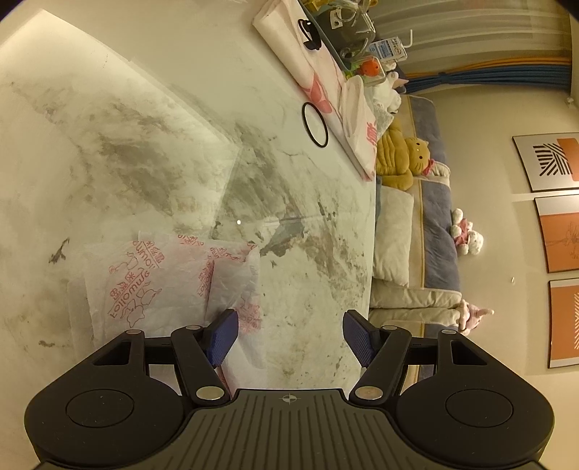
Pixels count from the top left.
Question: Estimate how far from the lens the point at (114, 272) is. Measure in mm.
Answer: Roughly 105 mm.

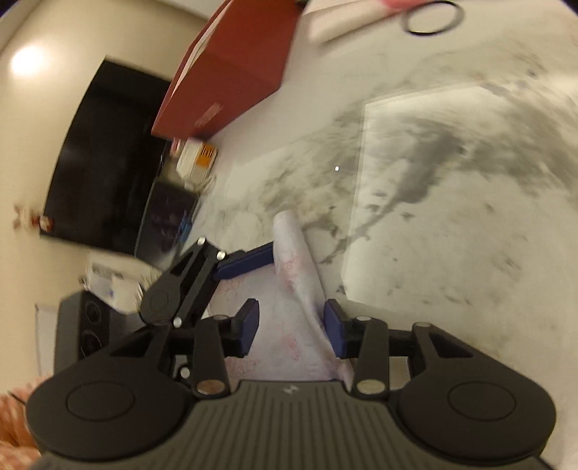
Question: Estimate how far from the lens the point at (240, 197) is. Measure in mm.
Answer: Roughly 303 mm.

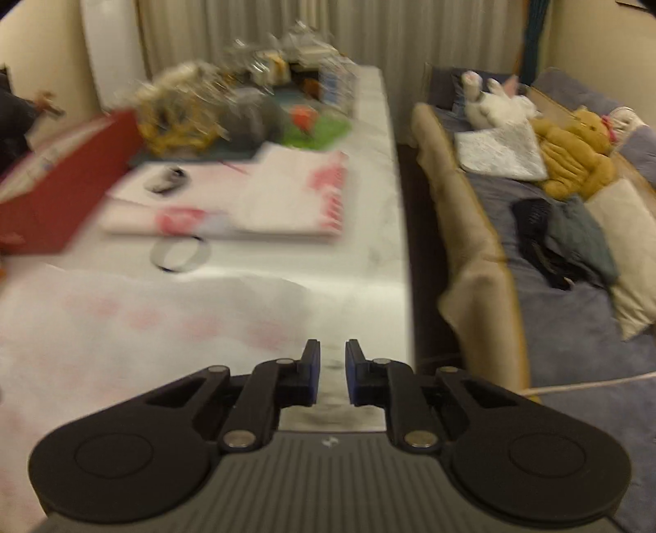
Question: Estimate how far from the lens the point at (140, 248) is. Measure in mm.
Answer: Roughly 274 mm.

